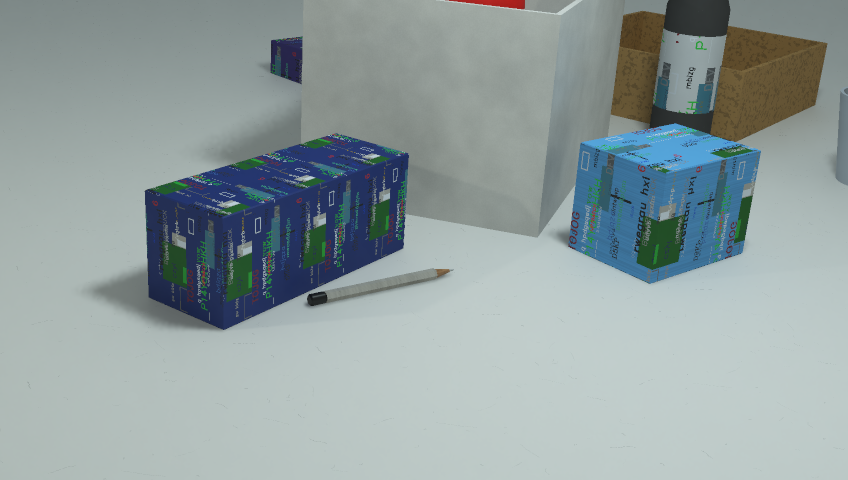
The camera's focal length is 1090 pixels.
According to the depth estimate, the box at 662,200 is 73.9 cm from the camera.
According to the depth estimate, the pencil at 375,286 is 71.8 cm from the camera.
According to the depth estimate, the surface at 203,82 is 121.4 cm from the camera.
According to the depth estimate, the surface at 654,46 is 139.2 cm from the camera.
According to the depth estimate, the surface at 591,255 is 80.1 cm from the camera.
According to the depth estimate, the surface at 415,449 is 55.0 cm from the camera.
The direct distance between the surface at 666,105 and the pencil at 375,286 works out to 46.4 cm.
